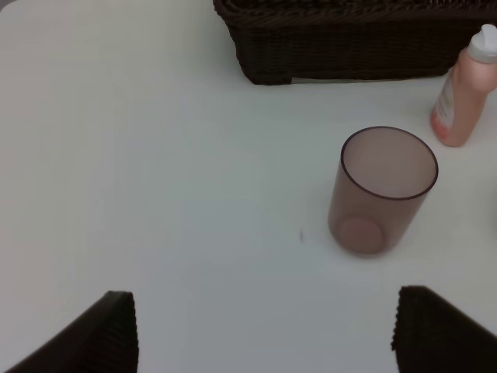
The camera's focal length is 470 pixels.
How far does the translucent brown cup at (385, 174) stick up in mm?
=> 98 millimeters
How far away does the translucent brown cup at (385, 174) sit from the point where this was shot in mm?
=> 377 millimeters
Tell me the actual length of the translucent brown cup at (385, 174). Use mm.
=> 106 millimeters
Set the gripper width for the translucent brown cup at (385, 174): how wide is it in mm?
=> 64 millimeters
